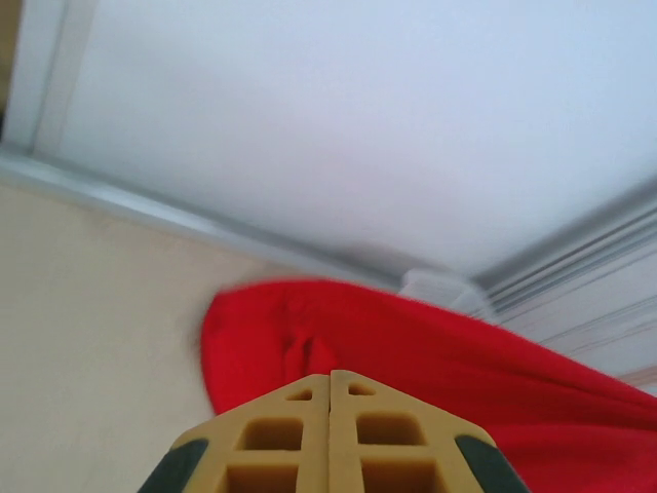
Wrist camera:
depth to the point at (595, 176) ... 74 centimeters.
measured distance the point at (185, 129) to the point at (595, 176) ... 73 centimeters.
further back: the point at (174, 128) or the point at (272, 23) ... The point at (174, 128).
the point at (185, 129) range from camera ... 58 centimeters.
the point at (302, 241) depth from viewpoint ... 83 centimeters.
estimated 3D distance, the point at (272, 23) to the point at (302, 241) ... 44 centimeters.
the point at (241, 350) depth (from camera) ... 54 centimeters.
